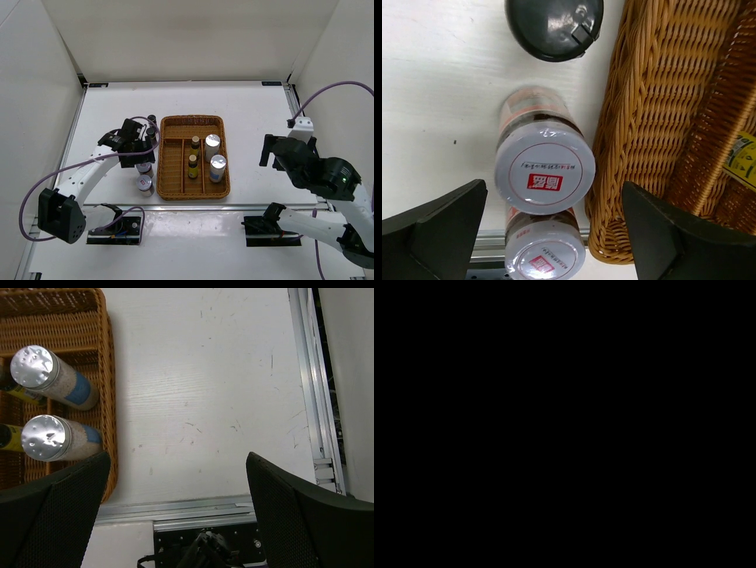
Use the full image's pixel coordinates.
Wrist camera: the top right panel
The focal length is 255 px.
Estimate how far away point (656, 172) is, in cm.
27.9
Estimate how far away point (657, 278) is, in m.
0.09
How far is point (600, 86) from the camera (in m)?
0.23
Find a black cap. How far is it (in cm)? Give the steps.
Location: (553, 23)
Edge pixels: (511, 31), (599, 31)
Apparent size = 599 - 511 = 88 px
Physical size ≈ 3.7 cm
Depth = focal length × physical size / apparent size = 255 × 3.7 / 88 = 10.7 cm
